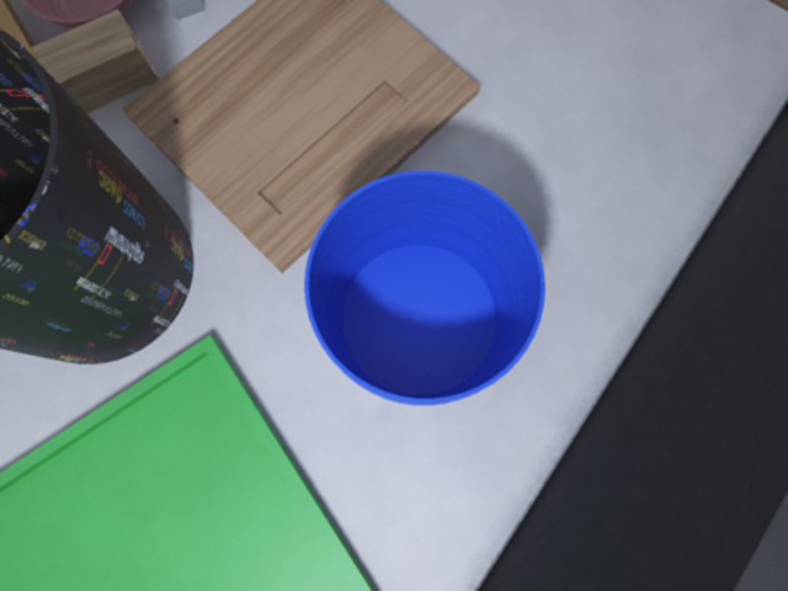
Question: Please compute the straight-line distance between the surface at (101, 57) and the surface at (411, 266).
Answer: 0.250 m

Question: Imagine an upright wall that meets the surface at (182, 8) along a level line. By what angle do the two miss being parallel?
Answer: 0 degrees

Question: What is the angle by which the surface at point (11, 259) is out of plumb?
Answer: 0 degrees

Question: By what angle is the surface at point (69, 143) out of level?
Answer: 90 degrees

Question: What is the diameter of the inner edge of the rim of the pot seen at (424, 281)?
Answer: 0.116 m

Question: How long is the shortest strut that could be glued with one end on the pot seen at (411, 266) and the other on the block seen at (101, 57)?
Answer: 0.202 m

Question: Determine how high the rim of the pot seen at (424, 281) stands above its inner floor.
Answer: 0.089 m

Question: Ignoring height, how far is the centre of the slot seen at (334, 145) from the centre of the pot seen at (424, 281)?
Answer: 0.134 m

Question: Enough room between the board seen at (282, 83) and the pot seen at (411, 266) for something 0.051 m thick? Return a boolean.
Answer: false

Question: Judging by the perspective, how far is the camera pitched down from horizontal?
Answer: 76 degrees

